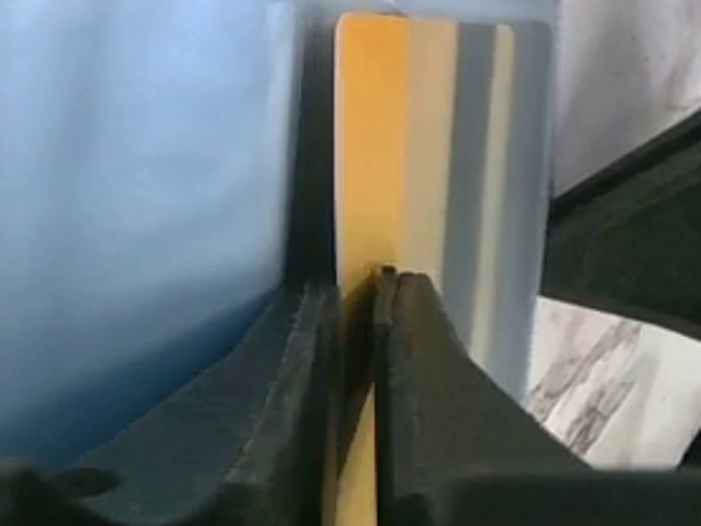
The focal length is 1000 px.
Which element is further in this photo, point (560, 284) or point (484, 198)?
point (560, 284)

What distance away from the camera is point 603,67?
0.739 ft

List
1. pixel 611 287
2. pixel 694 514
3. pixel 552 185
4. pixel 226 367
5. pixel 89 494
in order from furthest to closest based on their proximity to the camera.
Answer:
1. pixel 552 185
2. pixel 611 287
3. pixel 226 367
4. pixel 89 494
5. pixel 694 514

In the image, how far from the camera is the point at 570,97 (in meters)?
0.217

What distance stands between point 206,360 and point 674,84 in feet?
0.588

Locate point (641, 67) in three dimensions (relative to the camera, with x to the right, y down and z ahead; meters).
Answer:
(0.073, -0.049, 0.240)

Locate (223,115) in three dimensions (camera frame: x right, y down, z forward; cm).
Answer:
(-1.5, -1.7, 11.6)

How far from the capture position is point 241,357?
0.355 feet

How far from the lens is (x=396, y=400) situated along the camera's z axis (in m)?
0.095

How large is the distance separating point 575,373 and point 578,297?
0.051 m

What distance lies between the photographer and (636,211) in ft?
0.621

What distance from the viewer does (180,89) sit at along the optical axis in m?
0.110

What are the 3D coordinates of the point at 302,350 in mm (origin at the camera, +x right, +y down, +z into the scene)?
(-5, 9, 111)

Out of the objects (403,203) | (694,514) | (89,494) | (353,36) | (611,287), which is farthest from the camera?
(611,287)

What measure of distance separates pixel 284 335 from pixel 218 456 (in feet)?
0.112

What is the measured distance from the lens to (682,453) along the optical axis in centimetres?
31.9

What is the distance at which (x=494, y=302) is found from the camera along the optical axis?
0.187m

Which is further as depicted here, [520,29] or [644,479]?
[520,29]

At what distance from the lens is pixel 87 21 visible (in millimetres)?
100

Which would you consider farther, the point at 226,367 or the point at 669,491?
the point at 226,367

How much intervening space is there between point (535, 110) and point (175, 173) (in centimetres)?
9.4

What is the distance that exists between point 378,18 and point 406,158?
2.3cm
